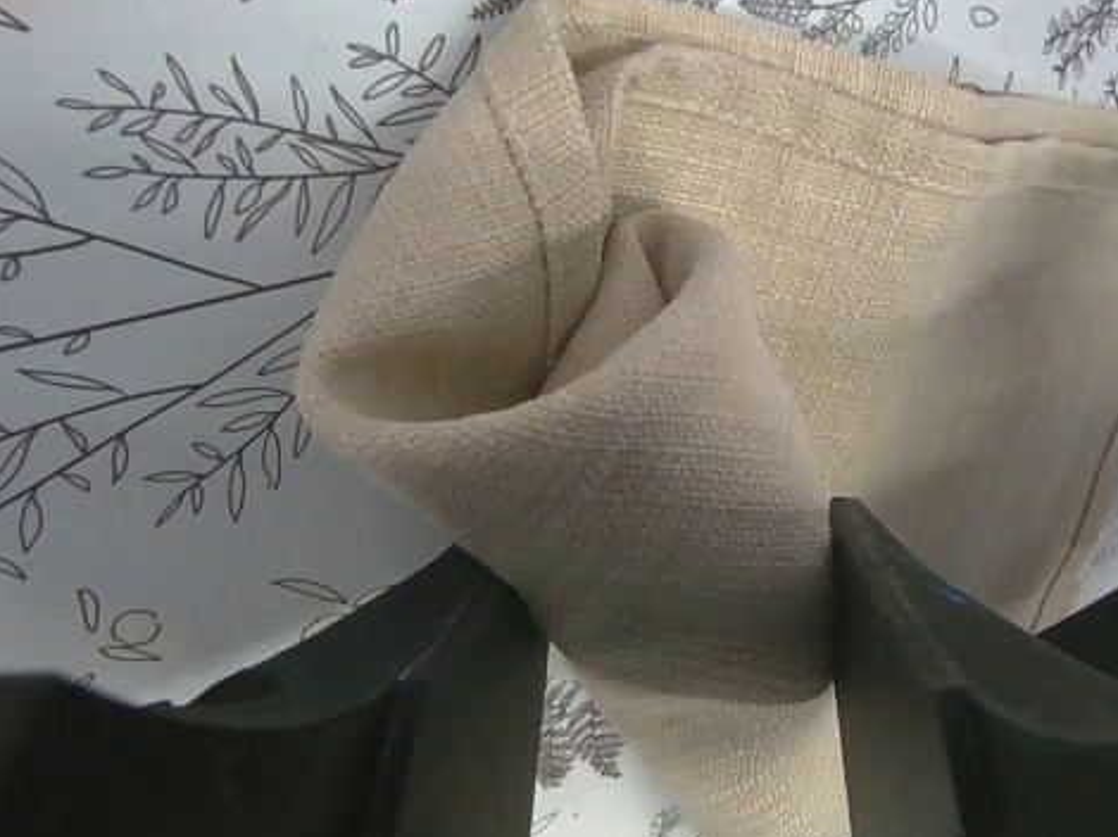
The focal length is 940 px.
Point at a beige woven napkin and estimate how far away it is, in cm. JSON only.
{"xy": [700, 274], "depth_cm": 11.8}
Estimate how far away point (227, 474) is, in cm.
12.1
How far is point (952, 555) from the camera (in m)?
0.225
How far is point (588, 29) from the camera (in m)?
0.117
